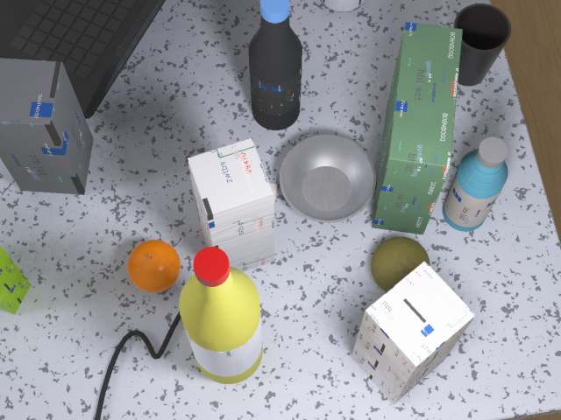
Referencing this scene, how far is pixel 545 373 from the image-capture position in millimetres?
1060

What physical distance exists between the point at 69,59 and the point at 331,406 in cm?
53.9

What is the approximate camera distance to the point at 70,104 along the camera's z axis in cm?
104.6

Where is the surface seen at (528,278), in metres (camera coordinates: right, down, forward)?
(0.286, 0.080, 1.101)

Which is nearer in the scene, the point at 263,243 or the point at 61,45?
the point at 263,243

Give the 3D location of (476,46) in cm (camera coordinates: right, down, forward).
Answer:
(24.5, -20.5, 119.3)

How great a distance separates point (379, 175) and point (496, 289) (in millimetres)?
188

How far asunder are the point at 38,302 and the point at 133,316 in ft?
0.37

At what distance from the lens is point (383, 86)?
1.20 meters

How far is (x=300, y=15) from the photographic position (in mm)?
1237

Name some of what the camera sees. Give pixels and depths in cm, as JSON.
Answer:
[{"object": "box", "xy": [417, 128], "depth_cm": 96.0}]

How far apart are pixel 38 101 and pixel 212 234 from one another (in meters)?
0.23

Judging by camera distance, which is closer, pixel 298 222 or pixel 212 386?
pixel 212 386

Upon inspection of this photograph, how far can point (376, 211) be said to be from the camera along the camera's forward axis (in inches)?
42.36

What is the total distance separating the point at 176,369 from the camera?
106.1cm

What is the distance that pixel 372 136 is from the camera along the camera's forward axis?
1170mm

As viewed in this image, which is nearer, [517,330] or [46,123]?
[46,123]

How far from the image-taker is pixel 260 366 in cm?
106.3
